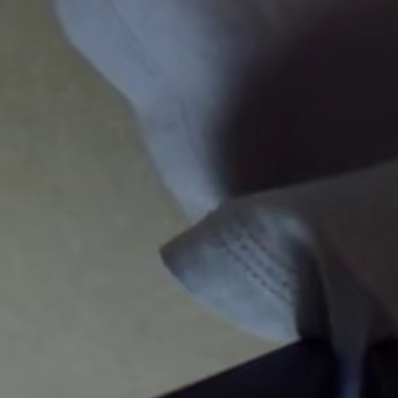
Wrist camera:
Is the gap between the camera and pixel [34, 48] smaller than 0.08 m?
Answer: no
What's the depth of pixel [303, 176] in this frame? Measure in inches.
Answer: 5.9 in
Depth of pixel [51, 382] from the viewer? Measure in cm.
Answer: 19.8 cm
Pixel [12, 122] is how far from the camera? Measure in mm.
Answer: 157 mm
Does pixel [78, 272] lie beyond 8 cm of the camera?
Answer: yes
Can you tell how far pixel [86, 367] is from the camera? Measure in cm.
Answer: 19.2 cm
